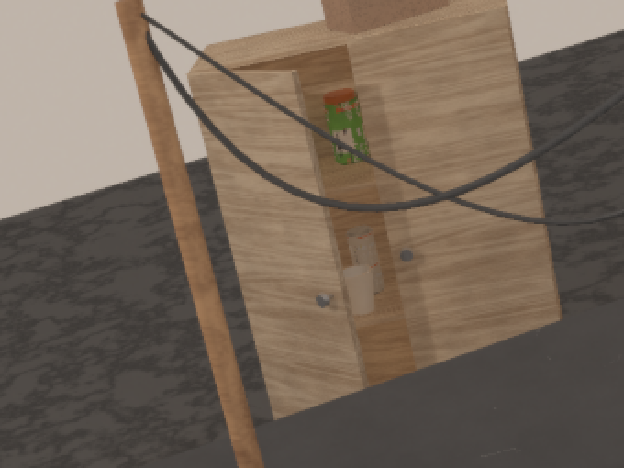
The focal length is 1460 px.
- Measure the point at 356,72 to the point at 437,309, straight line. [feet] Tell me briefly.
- About 1.6 feet, straight-line.
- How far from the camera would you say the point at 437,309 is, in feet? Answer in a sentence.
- I'd estimate 9.1 feet.
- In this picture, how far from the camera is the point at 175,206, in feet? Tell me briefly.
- 3.2 feet.
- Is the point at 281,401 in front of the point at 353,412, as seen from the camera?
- No.
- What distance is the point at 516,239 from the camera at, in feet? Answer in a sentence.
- That's 8.9 feet.
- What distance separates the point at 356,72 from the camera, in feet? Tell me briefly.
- 8.7 feet, roughly.
